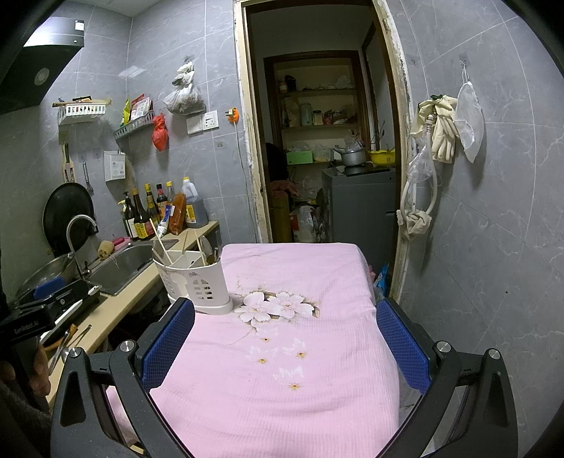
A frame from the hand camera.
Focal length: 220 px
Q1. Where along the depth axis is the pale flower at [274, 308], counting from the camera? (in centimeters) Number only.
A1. 45.8

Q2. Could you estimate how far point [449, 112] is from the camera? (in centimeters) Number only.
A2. 46.8

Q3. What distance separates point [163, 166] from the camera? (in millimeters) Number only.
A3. 987

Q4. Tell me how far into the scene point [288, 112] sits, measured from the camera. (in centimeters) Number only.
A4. 192.4

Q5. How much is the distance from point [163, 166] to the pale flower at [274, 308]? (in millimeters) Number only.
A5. 976

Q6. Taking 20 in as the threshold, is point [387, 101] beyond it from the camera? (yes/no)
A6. Yes

